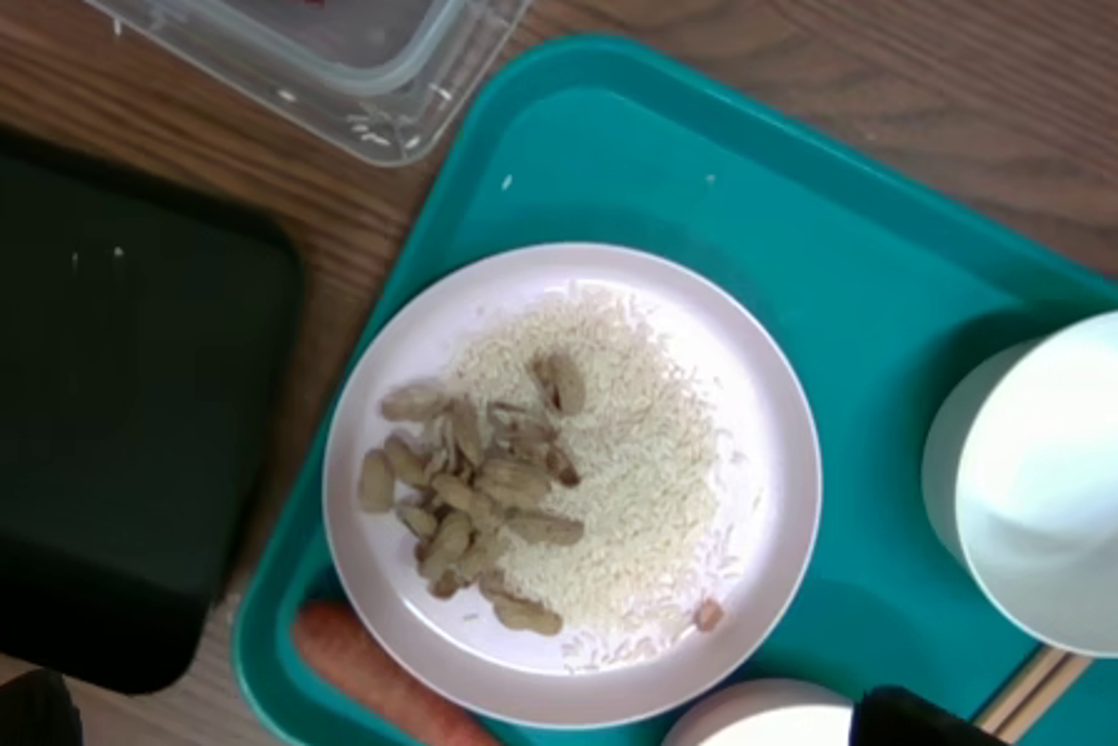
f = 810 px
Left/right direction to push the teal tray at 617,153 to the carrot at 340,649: left.
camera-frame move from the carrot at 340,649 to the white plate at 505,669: 6.4 centimeters to the right, 1.3 centimeters down and 1.9 centimeters forward
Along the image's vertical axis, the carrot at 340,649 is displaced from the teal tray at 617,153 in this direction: down.
